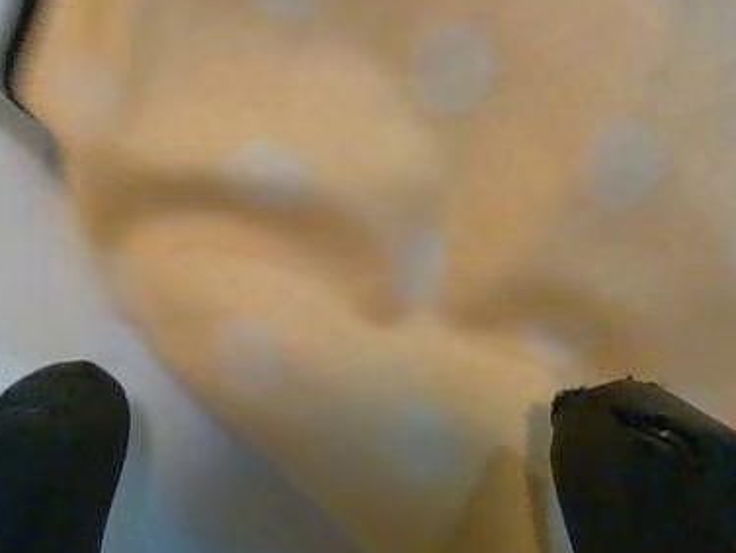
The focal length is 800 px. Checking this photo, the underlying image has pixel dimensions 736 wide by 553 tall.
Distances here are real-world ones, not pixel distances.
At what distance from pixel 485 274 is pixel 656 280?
1.02 inches

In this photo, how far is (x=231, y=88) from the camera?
98mm

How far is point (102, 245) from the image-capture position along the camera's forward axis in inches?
4.24

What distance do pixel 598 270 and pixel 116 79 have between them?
6.9 cm

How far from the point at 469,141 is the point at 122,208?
0.150 ft

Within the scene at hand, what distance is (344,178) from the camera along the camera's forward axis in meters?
0.099

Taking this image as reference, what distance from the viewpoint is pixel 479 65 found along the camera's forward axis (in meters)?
0.105

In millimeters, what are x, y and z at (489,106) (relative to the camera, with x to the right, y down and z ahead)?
(15, -21, 107)

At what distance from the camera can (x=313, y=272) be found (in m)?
0.100

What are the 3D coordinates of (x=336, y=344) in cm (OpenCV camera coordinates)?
(-0.4, 0.9, 10.0)

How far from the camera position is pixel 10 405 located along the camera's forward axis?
0.271ft

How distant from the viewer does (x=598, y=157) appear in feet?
0.363

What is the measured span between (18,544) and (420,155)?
6.6 centimetres

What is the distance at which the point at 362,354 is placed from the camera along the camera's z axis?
3.95 inches

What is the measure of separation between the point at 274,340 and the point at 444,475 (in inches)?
1.14

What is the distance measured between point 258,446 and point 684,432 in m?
0.053

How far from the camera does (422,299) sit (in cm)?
10.5

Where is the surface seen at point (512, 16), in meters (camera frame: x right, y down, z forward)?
(0.018, -0.032, 0.106)
